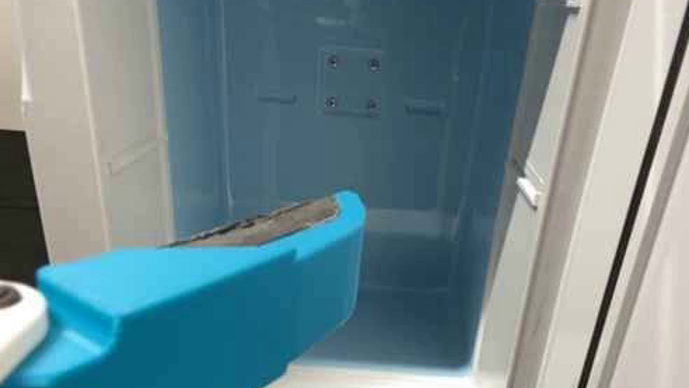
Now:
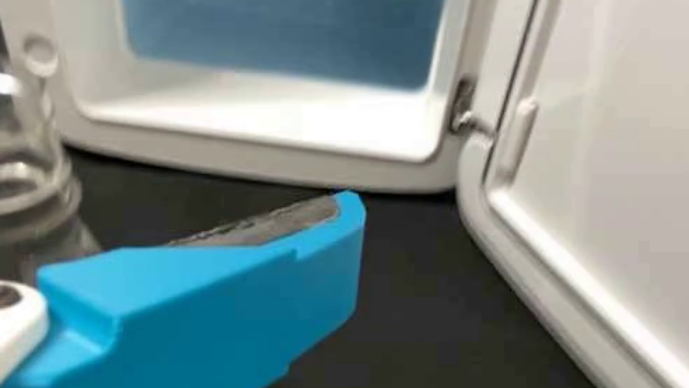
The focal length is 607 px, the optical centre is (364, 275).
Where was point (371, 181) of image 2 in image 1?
out of view
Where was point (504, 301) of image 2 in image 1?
out of view
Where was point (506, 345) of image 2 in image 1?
out of view
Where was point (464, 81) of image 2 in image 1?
out of view
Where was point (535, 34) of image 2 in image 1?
out of view
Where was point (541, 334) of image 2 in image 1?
out of view
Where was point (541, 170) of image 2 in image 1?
out of view
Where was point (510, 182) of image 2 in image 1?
out of view
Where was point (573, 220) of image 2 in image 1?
out of view
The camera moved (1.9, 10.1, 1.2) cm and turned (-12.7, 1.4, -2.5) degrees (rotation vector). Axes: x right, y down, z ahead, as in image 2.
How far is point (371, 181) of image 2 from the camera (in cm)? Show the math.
Match in image 1: out of view, so can't triangulate
Estimated depth ≈ 37.1 cm
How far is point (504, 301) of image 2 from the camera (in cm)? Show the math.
Match in image 1: out of view, so can't triangulate
Estimated depth ≈ 31.2 cm
